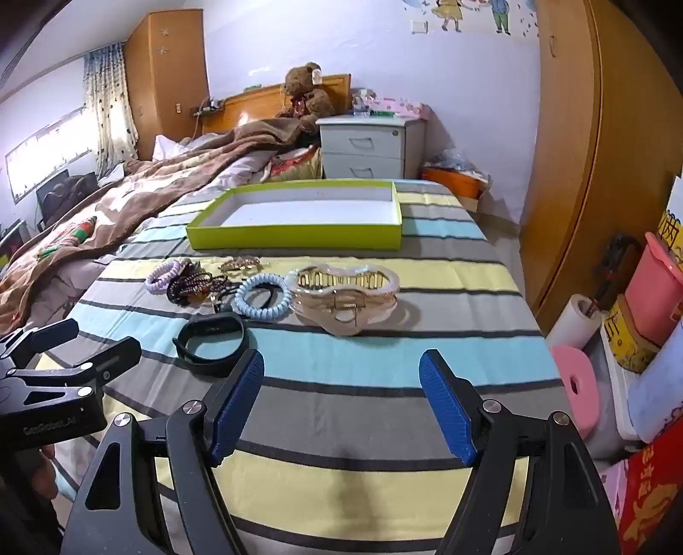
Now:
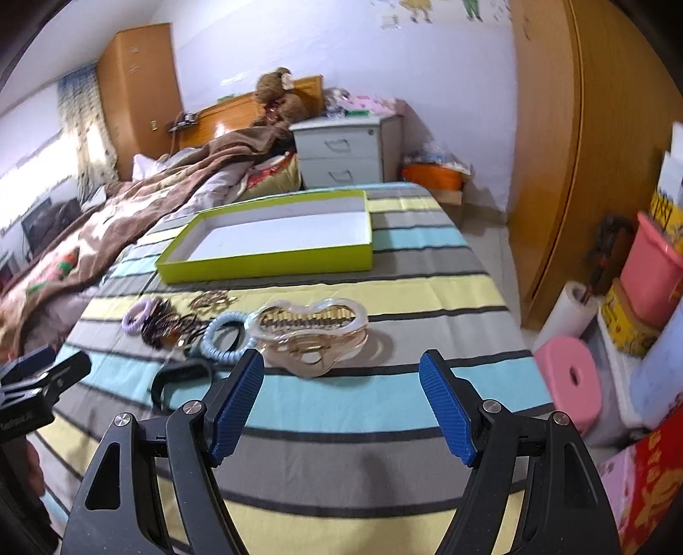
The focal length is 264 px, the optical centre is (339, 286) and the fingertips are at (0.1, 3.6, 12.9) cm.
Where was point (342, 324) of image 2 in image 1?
[376, 287]
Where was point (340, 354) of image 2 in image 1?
[371, 316]
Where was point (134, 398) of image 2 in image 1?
[155, 351]
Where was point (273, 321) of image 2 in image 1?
[308, 282]
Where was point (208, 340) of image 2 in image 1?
[240, 298]
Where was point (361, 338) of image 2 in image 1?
[391, 303]
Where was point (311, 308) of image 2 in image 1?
[348, 270]
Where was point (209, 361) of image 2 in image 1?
[241, 317]
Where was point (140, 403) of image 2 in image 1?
[160, 355]
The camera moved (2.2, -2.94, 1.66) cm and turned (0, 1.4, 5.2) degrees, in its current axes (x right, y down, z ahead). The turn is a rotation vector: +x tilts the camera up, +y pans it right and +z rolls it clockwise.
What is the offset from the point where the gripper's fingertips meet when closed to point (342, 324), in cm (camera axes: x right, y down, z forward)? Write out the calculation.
Same point in image 1: (376, 287)
Lens distortion: small
Without the rotation = (376, 287) rotated by (0, -1.4, -5.2) degrees = (369, 284)
Disparity in y = 284 - 324 = -40 px
Pixels from centre = 284 - 286 = -2 px
Depth = (focal length * move down - pixels from centre * move ahead) / disparity = (264 * (-2.94) - (-2) * 1.66) / (-40) = (-776.16 - (-3.32)) / (-40) = -772.84 / (-40) = 19.3 cm
Right of the camera = (x - centre x) * depth / focal length = (342 - 339) * 19.3 / 264 = 0.2 cm
Down from the camera = (y - centre y) * depth / focal length = (324 - 286) * 19.3 / 264 = 2.8 cm
Offset = (right, down, depth) - fingertips = (0.2, 2.8, 19.3) - (0.1, 3.6, 12.9) = (0.1, -0.8, 6.4) cm
If I closed now, would that point be between the fingertips? no
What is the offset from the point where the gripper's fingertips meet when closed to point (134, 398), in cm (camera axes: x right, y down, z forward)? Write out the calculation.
Same point in image 1: (155, 351)
Lens distortion: too large to triangulate
Estimated depth ≈ 17.3 cm
Right of the camera ≈ -19.2 cm
Down from the camera ≈ 10.4 cm
Offset = (right, down, depth) - fingertips = (-19.2, 10.4, 17.3) - (0.1, 3.6, 12.9) = (-19.3, 6.8, 4.4) cm
If I closed now, would that point be between the fingertips? no
